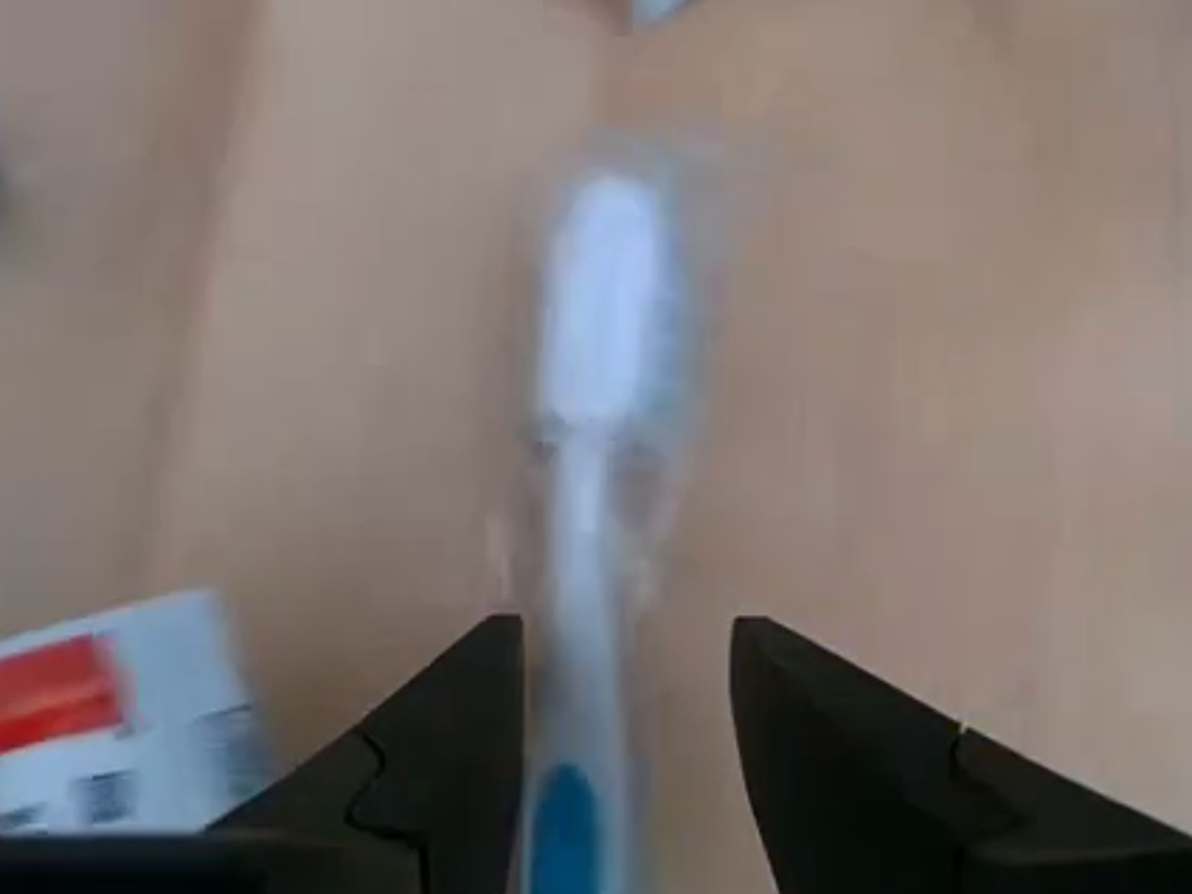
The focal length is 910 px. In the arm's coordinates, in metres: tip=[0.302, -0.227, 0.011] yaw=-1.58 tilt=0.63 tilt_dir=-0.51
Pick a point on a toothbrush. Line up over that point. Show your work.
Toothbrush: pixel (608, 366)
Going straight down, the gripper lands at: (611, 667)
Offset right in the image ~ -0.001 m
Offset up in the image ~ 0.039 m
Image right, in the arm's axes = (cos(yaw), sin(yaw)) = (cos(-1.58), sin(-1.58)) = (-0.009, -1.000)
Image up, in the arm's axes = (-sin(yaw), cos(yaw)) = (1.000, -0.009)
Move = offset right * image right + offset up * image up = -0.001 * (-0.009, -1.000) + 0.039 * (1.000, -0.009) = (0.039, 0.001) m
New position = tip + move = (0.302, -0.227) + (0.039, 0.001) = (0.341, -0.226) m
Distance to move = sqrt(0.039**2 + 0.001**2) = 0.039 m
Lined up already (within 0.02 m)? 0.039 >= 0.02, so no
